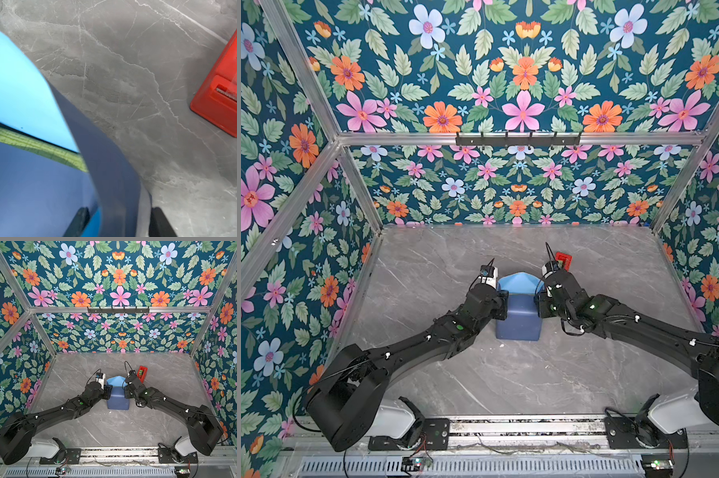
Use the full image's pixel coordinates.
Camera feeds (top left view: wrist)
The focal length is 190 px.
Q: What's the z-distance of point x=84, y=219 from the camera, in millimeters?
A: ~84 mm.
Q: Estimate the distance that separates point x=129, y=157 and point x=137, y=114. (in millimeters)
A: ~51 mm.
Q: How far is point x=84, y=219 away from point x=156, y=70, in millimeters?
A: ~203 mm.
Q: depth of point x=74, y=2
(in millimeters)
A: ~310 mm.
